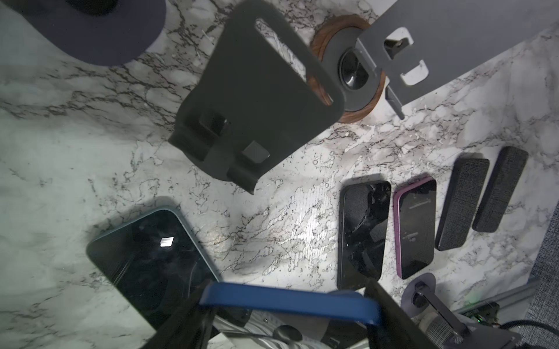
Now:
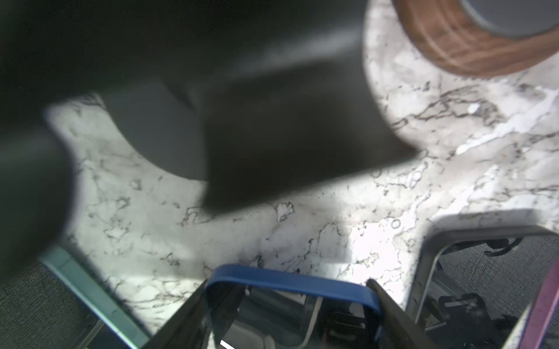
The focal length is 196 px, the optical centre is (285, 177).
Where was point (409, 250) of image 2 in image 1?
[333, 197]
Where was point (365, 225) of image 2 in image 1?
[312, 185]
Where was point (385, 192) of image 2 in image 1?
[318, 169]
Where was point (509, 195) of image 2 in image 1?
[367, 166]
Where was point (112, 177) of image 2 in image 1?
[202, 171]
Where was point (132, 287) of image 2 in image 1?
[202, 232]
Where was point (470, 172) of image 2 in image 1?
[350, 158]
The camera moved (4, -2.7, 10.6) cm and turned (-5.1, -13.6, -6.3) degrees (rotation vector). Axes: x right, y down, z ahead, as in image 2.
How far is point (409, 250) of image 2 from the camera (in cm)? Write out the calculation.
Match in image 1: (333, 197)
Lens distortion: small
Corrected for the turn = (333, 197) rotated by (5.1, 13.6, 6.3) degrees = (384, 189)
Disparity in y = 189 − 250 = -61 px
Pixels from centre = 189 − 177 = 12 px
Depth = (focal length × move down − pixels from centre × move ahead) ÷ disparity = (196 × (-2.7) − 12 × 10.6) ÷ (-61) = (-529.2 − 127.2) ÷ (-61) = -656.4 ÷ (-61) = 10.8 cm
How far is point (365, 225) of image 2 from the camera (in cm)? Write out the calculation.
Match in image 1: (312, 185)
Lens distortion: small
Corrected for the turn = (312, 185) rotated by (5.1, 13.6, 6.3) degrees = (362, 173)
Disparity in y = 173 − 225 = -52 px
Pixels from centre = 173 − 177 = -4 px
Depth = (focal length × move down − pixels from centre × move ahead) ÷ disparity = (196 × (-2.7) − (-4) × 10.6) ÷ (-52) = (-529.2 − (-42.4)) ÷ (-52) = -486.8 ÷ (-52) = 9.4 cm
